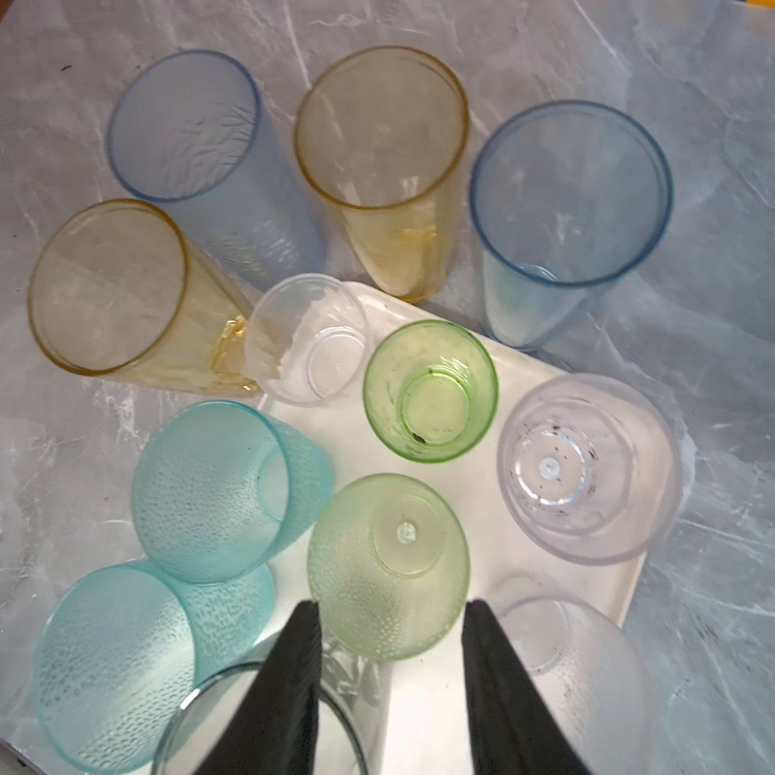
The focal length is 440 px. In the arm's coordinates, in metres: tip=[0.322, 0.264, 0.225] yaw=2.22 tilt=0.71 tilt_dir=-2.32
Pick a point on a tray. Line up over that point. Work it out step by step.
Tray: pixel (428, 724)
Going straight down, the gripper lands at: (429, 549)
Gap right in the image: about -0.010 m
Gap up in the image: about -0.111 m
Image right, in the arm's axes = (cos(yaw), sin(yaw)) = (cos(2.22), sin(2.22)) = (-0.605, 0.797)
Image up, in the arm's axes = (-sin(yaw), cos(yaw)) = (-0.797, -0.605)
Move = gap right * image right + gap up * image up = -0.010 * (-0.605, 0.797) + (-0.111) * (-0.797, -0.605) = (0.095, 0.059) m
New position = tip + move = (0.322, 0.264) + (0.095, 0.059) = (0.417, 0.323) m
Length of the move = sqrt(0.095^2 + 0.059^2) = 0.112 m
Lined up before the move (within 0.02 m)? 0.112 >= 0.02, so no
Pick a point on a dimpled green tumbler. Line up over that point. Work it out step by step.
Dimpled green tumbler: pixel (389, 553)
Going straight down, the gripper lands at: (429, 549)
Gap right in the image: about -0.018 m
Gap up in the image: about -0.001 m
Image right, in the arm's axes = (cos(yaw), sin(yaw)) = (cos(2.22), sin(2.22)) = (-0.605, 0.797)
Image up, in the arm's axes = (-sin(yaw), cos(yaw)) = (-0.797, -0.605)
Move = gap right * image right + gap up * image up = -0.018 * (-0.605, 0.797) + (-0.001) * (-0.797, -0.605) = (0.012, -0.014) m
New position = tip + move = (0.322, 0.264) + (0.012, -0.014) = (0.334, 0.250) m
Length of the move = sqrt(0.012^2 + (-0.014)^2) = 0.018 m
Lined up before the move (within 0.02 m)? 0.018 < 0.02, so yes
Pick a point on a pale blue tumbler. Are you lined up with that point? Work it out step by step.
Pale blue tumbler: pixel (178, 103)
Going straight down, the gripper lands at: (429, 549)
Gap right in the image: about -0.136 m
Gap up in the image: about 0.226 m
Image right, in the arm's axes = (cos(yaw), sin(yaw)) = (cos(2.22), sin(2.22)) = (-0.605, 0.797)
Image up, in the arm's axes = (-sin(yaw), cos(yaw)) = (-0.797, -0.605)
Move = gap right * image right + gap up * image up = -0.136 * (-0.605, 0.797) + 0.226 * (-0.797, -0.605) = (-0.098, -0.245) m
New position = tip + move = (0.322, 0.264) + (-0.098, -0.245) = (0.224, 0.019) m
Length of the move = sqrt((-0.098)^2 + (-0.245)^2) = 0.264 m
Lined up (within 0.02 m)? 0.264 >= 0.02, so no
